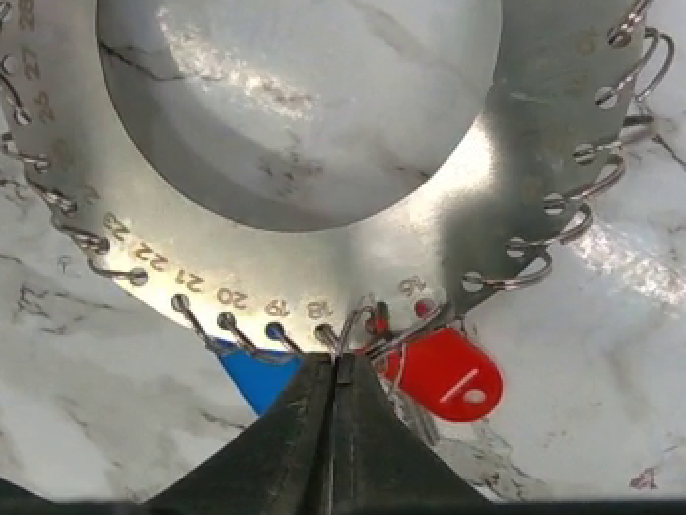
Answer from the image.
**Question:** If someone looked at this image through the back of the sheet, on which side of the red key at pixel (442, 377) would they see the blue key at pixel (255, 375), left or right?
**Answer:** right

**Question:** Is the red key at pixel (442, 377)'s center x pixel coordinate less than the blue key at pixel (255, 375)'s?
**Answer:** no

